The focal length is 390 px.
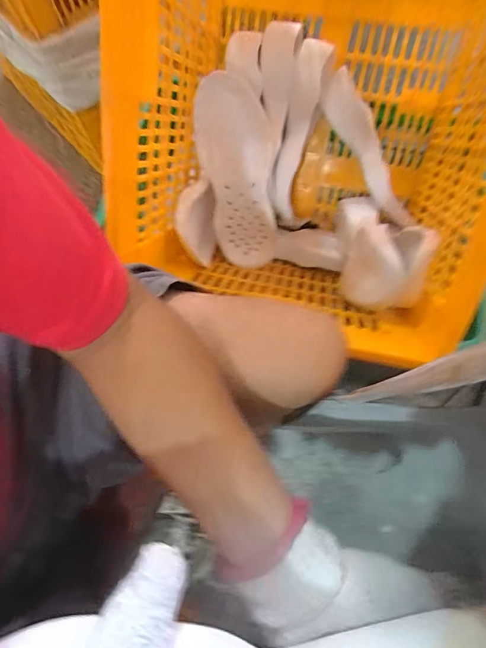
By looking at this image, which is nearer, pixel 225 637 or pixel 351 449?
pixel 225 637

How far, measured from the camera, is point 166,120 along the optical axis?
23.48 inches

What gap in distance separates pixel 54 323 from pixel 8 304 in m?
0.030

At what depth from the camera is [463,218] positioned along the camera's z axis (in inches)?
21.00

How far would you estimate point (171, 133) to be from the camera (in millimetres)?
628

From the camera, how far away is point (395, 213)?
2.268 ft

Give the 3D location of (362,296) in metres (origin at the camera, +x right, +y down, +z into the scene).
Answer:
(0.205, -0.047, 0.669)

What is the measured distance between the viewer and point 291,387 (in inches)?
13.19

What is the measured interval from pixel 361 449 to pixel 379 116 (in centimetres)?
67.9

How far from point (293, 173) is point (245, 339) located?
0.599 metres

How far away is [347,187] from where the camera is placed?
839 mm

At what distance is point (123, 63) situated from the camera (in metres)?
0.459

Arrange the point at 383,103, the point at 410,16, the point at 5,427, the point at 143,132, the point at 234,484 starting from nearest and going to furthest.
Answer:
the point at 234,484
the point at 5,427
the point at 143,132
the point at 410,16
the point at 383,103

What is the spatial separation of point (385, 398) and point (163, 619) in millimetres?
211

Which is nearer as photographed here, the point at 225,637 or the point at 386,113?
the point at 225,637

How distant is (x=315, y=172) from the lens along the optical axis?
0.811 m

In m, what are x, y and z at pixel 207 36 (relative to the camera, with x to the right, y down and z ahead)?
(-0.064, -0.519, 0.705)

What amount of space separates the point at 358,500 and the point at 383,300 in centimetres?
29.0

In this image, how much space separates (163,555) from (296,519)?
0.327ft

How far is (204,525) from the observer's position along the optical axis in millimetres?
267

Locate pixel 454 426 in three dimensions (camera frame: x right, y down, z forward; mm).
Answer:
(205, 99, 378)

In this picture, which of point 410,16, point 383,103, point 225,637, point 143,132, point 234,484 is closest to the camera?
point 225,637

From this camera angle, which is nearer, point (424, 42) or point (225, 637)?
point (225, 637)
